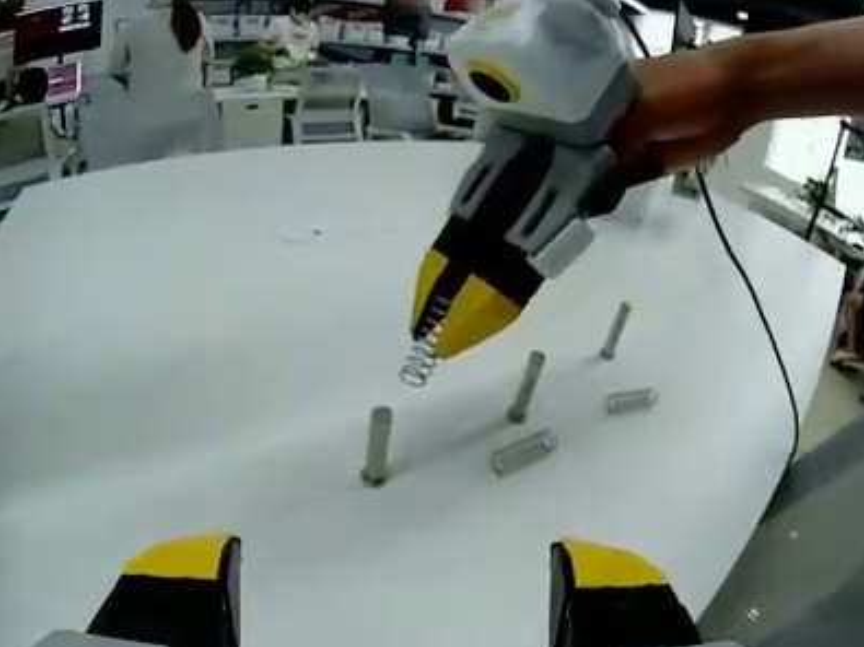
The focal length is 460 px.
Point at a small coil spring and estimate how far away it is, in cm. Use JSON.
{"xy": [418, 368], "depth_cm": 24.4}
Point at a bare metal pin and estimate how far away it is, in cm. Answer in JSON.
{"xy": [539, 357], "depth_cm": 31.6}
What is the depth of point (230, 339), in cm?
38.8
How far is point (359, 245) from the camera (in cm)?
59.0
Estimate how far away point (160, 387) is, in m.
0.33
